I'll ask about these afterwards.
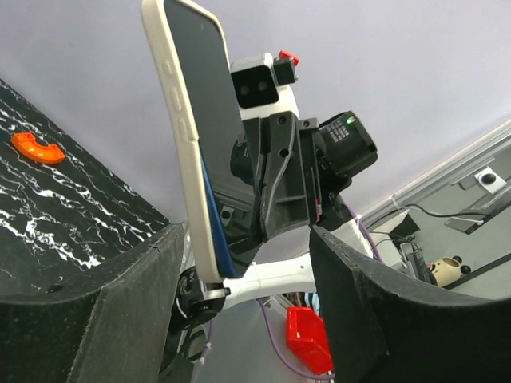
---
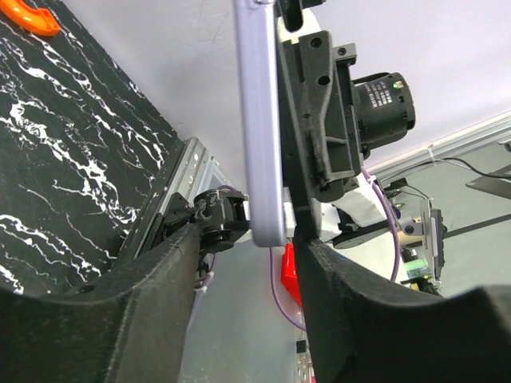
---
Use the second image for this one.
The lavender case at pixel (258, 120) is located 6.4 centimeters from the end effector's fingertips.
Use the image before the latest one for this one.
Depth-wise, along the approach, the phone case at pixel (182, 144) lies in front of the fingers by 3.4 centimeters.
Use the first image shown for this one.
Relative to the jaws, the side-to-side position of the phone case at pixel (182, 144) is 3.1 centimeters to the left.
